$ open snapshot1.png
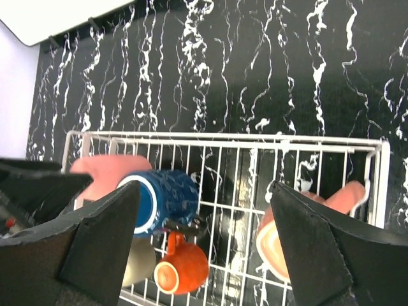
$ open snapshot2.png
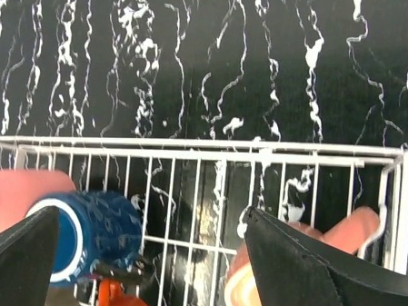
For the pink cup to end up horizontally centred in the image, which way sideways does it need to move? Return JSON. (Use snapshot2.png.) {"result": "right"}
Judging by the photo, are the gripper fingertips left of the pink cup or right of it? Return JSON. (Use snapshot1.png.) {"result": "right"}
